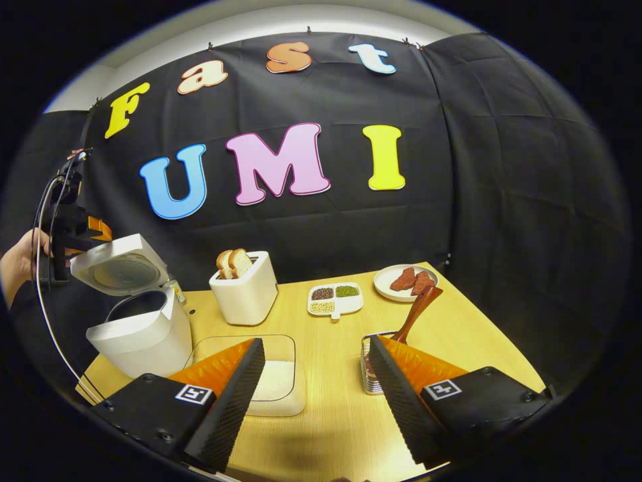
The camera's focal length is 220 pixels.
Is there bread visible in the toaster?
Yes, there is.
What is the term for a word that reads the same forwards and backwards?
A palindrome
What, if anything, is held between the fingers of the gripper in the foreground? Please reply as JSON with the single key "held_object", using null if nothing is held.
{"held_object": null}
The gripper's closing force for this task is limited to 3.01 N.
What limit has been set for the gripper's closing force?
3.01 N
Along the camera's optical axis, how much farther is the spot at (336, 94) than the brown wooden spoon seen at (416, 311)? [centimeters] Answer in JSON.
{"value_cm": 37.2}
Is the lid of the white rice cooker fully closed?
No, it is open.
